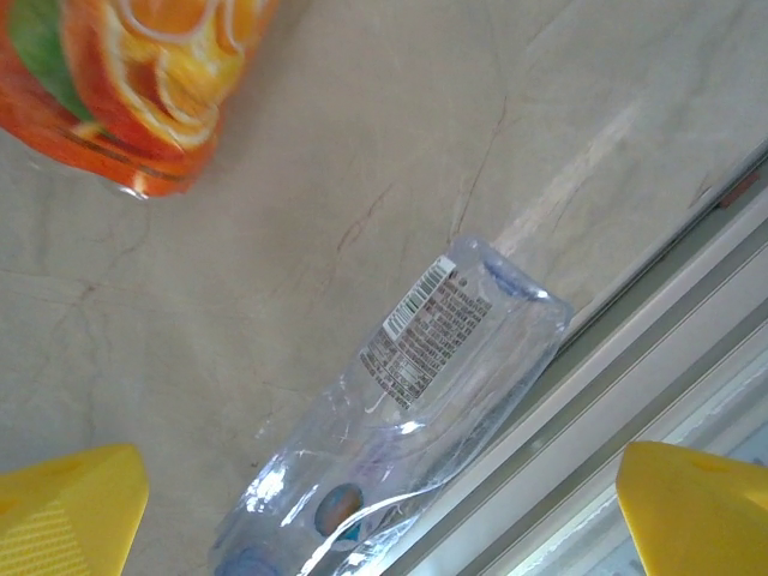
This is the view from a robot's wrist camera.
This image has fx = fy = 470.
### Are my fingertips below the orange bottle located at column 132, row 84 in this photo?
Yes.

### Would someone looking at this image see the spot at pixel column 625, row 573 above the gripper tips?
No.

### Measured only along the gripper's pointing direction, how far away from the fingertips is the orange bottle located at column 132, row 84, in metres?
Roughly 0.05 m.

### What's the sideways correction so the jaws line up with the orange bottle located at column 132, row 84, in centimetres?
Left by 6 cm.

